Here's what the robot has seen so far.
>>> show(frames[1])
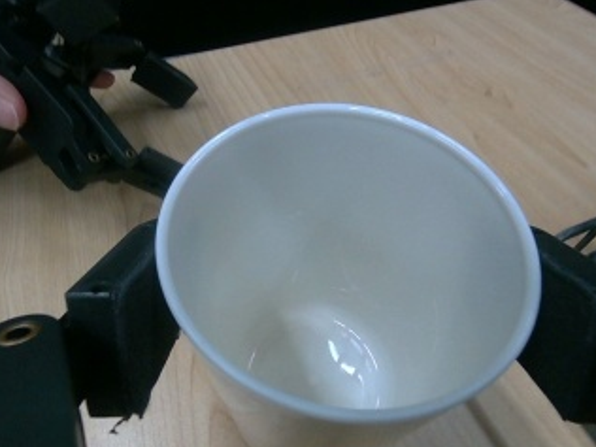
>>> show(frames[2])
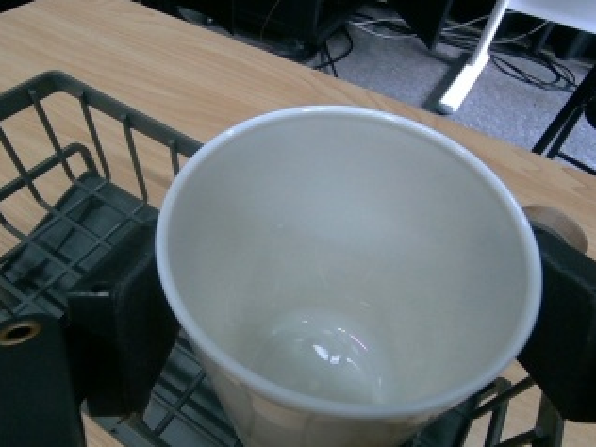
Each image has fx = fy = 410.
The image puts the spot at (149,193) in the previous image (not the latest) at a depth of 22.7 cm.
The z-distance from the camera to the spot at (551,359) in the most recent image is 7.6 cm.
